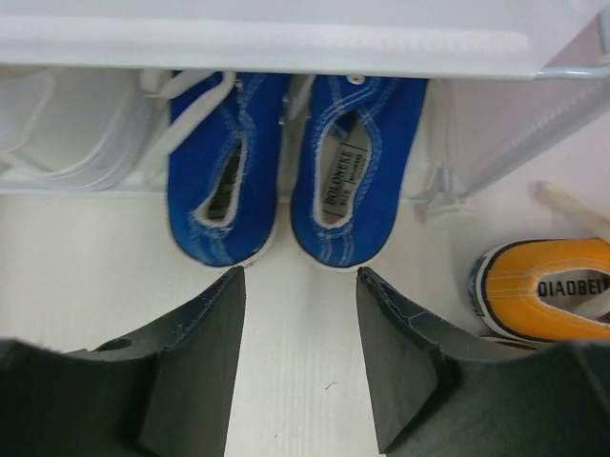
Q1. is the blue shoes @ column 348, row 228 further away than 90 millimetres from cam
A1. yes

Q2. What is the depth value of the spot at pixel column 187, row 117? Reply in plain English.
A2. Estimated at 214 millimetres.

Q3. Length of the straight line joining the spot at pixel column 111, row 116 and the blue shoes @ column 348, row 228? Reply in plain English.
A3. Around 156 millimetres.

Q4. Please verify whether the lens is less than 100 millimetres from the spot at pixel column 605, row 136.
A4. no

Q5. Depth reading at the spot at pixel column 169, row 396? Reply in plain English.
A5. 64 millimetres or so.

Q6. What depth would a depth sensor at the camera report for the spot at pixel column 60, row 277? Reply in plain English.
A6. About 259 millimetres from the camera.

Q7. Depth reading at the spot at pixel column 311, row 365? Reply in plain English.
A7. Maybe 252 millimetres.

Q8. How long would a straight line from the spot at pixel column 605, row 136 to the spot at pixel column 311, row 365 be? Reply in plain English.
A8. It's about 278 millimetres.

